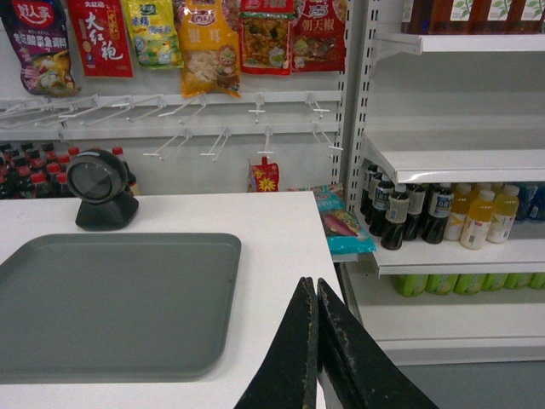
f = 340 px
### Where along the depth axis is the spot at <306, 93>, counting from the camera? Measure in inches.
roughly 41.2 in

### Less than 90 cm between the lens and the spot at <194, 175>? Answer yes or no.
no

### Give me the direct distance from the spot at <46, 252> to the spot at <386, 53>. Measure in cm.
roughly 91.9 cm

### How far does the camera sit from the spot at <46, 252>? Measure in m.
roughly 0.539 m

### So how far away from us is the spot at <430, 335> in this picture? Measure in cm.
roughly 105.7 cm

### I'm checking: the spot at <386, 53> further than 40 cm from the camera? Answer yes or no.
yes

